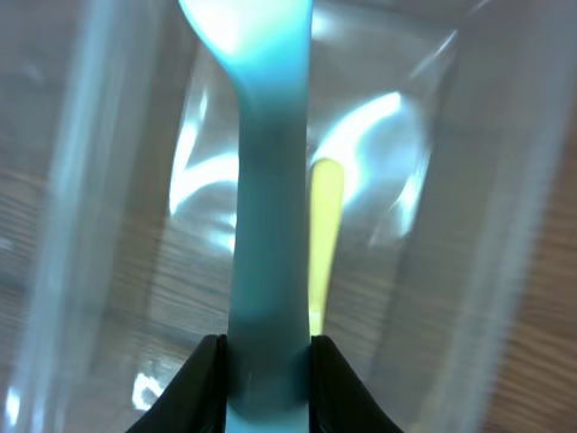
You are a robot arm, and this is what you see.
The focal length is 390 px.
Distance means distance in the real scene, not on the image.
Point column 397, row 164 and point column 397, row 289: distance? Use a full sentence.
Between point column 397, row 164 and point column 397, row 289, the distance is 3 inches.
Not the pixel distance, the real one: how far is the yellow utensil at pixel column 326, row 241 from point column 384, row 367? Use a full sentence.
A straight line from the yellow utensil at pixel column 326, row 241 to point column 384, row 367 would be 4 inches long.
Please tell me the depth of point column 384, row 367 as seen from the camera. Use a full sentence.
The z-distance from the camera to point column 384, row 367 is 11 inches.
Report the depth value at point column 446, row 359. Use a full sentence.
In camera coordinates, point column 446, row 359 has a depth of 11 inches.
